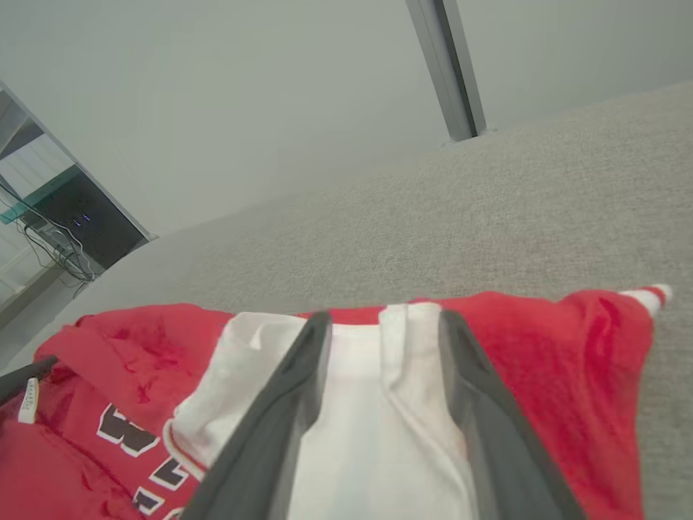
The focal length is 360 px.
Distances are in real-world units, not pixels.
A straight line from the spot at pixel (435, 201) to the spot at pixel (101, 212) would be 220 cm long.
Compared with the spot at pixel (22, 494), the spot at pixel (292, 147) is farther from the lens by 60 cm.
Measured from the camera, the spot at pixel (435, 201) is 24 cm away.
Out of the spot at pixel (101, 212) and the spot at pixel (405, 170), closest to the camera is the spot at pixel (405, 170).
From the viewpoint of this photo, the spot at pixel (464, 42) is 55 cm away.
From where the picture was taken, the spot at pixel (301, 115) is about 73 cm away.
